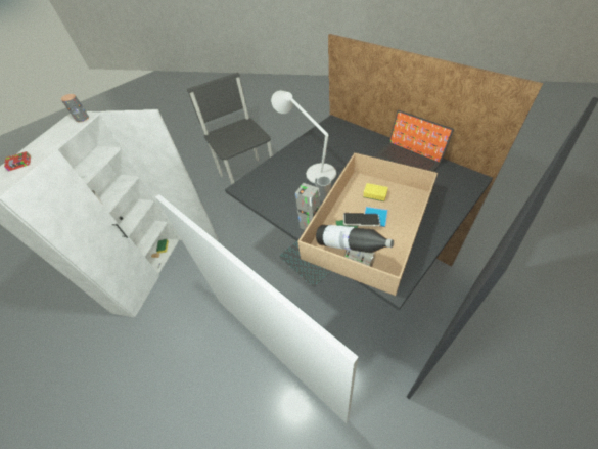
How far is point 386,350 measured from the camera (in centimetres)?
181.9

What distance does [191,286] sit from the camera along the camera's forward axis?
222.4 centimetres

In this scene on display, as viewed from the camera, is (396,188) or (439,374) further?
(439,374)

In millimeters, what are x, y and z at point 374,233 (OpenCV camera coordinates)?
(272, 30, 1108)

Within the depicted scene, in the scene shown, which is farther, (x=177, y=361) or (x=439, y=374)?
(x=177, y=361)

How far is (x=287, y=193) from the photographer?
62.00 inches

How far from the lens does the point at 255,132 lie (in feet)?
8.449

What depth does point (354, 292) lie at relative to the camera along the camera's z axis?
2075 mm

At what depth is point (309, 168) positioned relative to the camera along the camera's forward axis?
5.445 feet

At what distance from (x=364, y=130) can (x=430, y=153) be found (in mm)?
442

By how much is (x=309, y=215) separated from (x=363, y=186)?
398 mm

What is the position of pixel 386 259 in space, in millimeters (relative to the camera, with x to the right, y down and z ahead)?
(361, 139, 1268)

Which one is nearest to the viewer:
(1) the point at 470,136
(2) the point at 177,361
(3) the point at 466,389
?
(1) the point at 470,136

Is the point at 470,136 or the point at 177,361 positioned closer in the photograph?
the point at 470,136

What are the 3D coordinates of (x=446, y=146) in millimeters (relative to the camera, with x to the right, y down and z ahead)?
(743, -393, 1537)

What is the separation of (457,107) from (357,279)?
939 millimetres

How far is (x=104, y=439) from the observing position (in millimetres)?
1688

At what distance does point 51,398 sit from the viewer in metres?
1.846

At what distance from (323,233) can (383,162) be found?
52.5 cm

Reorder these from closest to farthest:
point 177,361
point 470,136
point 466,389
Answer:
point 470,136 < point 466,389 < point 177,361

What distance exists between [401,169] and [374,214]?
0.910 ft

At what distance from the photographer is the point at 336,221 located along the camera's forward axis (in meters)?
1.381

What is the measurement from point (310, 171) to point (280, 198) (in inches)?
9.13
